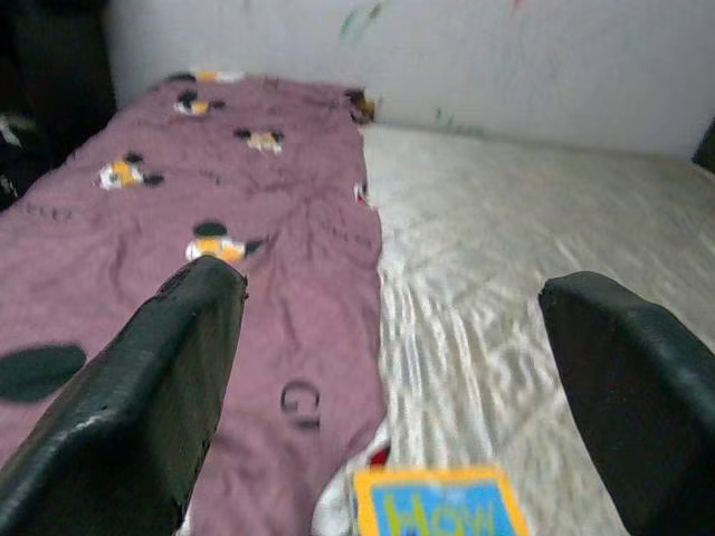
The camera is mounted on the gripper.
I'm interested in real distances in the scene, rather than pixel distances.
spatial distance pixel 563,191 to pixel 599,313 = 121 cm
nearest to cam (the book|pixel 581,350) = pixel 581,350
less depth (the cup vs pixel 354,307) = not in view
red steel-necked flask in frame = false
